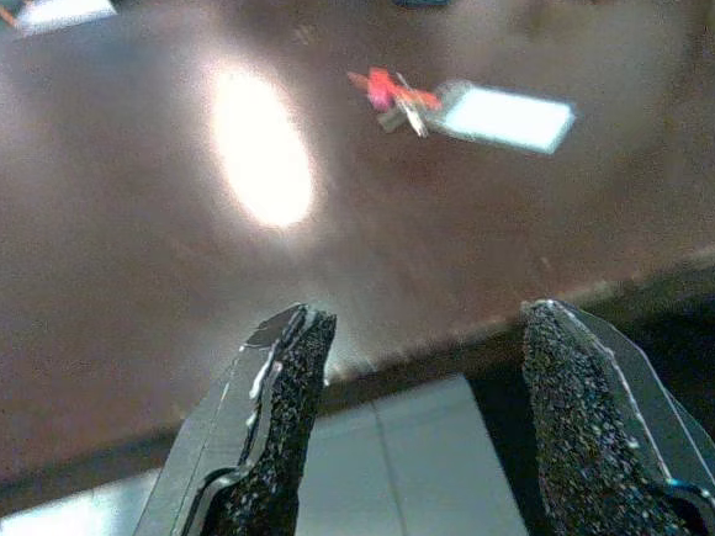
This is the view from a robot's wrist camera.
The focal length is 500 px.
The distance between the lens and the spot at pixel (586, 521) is 7.3 centimetres.
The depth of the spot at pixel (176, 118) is 49.8 centimetres.
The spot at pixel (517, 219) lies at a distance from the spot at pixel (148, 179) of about 30.5 centimetres.
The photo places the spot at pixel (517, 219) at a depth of 31.6 centimetres.
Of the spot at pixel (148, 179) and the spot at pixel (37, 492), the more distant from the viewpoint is the spot at pixel (148, 179).
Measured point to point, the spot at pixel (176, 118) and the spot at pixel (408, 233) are 30.0 centimetres apart.
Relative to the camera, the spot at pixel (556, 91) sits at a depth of 40.5 centimetres.
